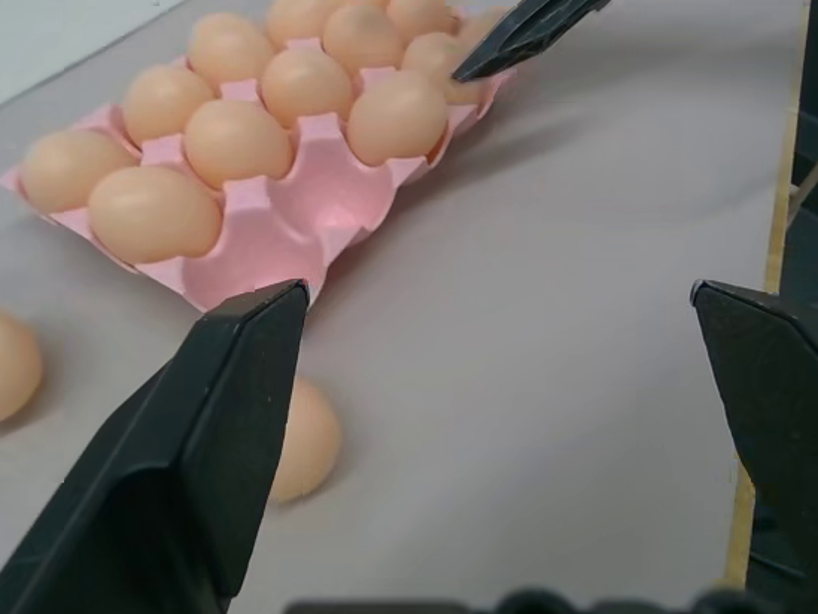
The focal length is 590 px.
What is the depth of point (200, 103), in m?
0.244
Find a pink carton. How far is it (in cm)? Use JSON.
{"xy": [288, 227], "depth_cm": 22.6}
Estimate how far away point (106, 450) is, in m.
0.061
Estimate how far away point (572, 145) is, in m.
0.301
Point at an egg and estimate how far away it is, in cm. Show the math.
Location: (6, 365)
Edges: (5, 313), (5, 418)
Apparent size = 418 − 313 = 105 px
True size ≈ 3.3 cm
Depth = focal length × true size ÷ apparent size = 590 × 3.3 ÷ 105 = 18.5 cm
